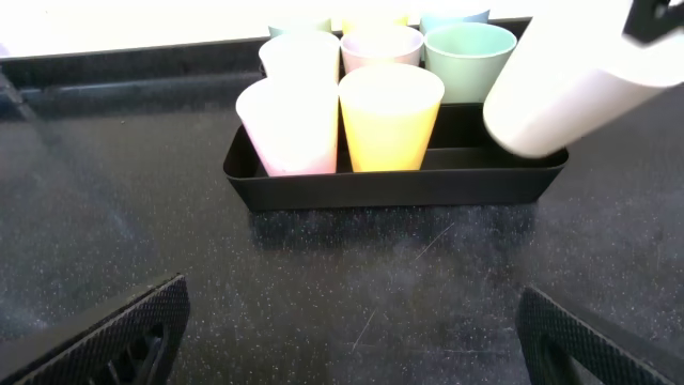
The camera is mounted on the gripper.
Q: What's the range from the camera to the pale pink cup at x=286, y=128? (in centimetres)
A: 23.8 cm.
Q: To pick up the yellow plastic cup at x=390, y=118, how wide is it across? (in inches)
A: 2.7 in.
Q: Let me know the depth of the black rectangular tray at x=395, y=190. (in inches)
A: 10.5 in.
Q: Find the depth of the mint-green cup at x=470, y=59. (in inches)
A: 11.3 in.
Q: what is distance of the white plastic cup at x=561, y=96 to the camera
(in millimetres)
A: 200 mm.
